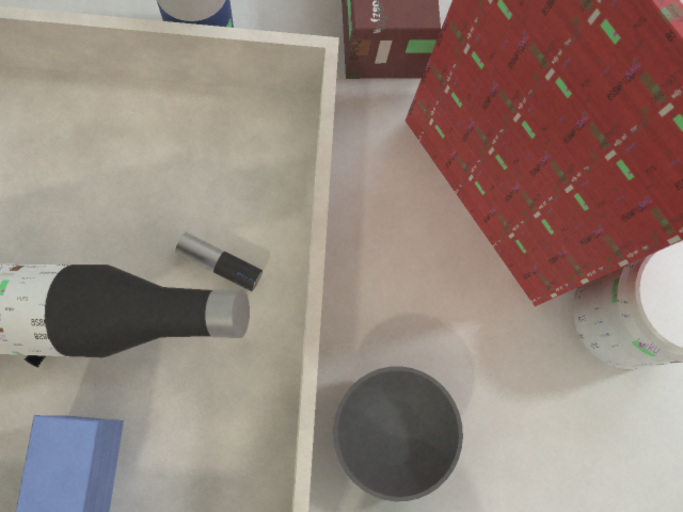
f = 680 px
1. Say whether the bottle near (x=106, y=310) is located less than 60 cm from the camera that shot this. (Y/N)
Y.
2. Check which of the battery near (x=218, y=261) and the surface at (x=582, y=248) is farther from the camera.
In terms of distance to the camera, between the battery near (x=218, y=261) and the surface at (x=582, y=248) the larger belongs to the battery near (x=218, y=261).
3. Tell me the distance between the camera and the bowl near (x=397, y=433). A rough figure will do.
From the viewpoint of this photo, the bowl near (x=397, y=433) is 50 cm away.
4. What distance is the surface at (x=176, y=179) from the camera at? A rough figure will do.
The depth of the surface at (x=176, y=179) is 54 cm.
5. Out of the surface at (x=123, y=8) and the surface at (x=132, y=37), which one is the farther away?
Of the surface at (x=123, y=8) and the surface at (x=132, y=37), the more remote from the camera is the surface at (x=123, y=8).
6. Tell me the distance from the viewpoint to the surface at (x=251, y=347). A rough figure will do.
In camera coordinates, the surface at (x=251, y=347) has a depth of 51 cm.
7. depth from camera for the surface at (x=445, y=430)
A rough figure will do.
The camera is separated from the surface at (x=445, y=430) by 49 cm.
